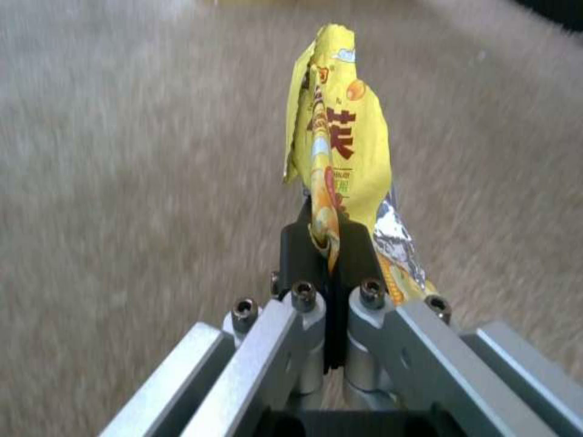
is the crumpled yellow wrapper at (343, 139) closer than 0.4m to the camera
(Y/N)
Y

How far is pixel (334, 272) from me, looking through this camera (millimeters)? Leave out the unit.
108

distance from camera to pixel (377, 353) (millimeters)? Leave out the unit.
91

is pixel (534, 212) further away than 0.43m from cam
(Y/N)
N

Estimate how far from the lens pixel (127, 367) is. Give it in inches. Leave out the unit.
5.8

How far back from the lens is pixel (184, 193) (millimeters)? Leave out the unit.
204

